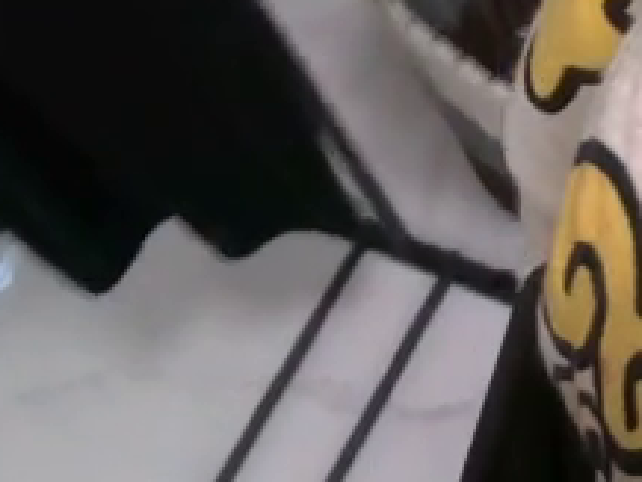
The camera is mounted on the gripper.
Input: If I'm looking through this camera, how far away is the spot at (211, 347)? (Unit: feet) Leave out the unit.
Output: 4.6
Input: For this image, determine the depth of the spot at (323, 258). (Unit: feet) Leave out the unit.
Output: 4.6
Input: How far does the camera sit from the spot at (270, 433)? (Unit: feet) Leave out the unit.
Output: 4.3
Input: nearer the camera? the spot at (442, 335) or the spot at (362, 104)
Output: spot at (442, 335)
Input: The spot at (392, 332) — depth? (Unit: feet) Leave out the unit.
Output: 4.3
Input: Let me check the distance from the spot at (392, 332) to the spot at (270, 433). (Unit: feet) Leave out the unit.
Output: 0.7
